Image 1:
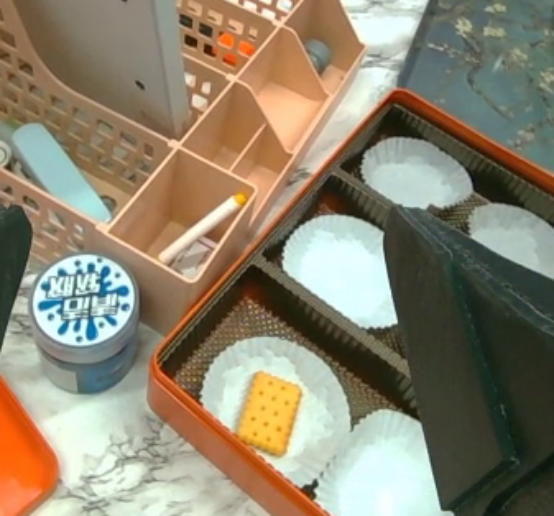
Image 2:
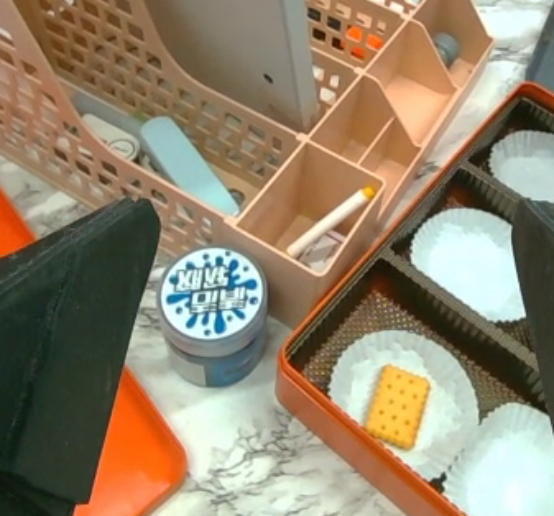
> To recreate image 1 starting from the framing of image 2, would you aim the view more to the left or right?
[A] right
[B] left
A
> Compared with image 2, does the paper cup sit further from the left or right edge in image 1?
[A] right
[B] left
A
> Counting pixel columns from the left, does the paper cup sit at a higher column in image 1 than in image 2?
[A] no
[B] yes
A
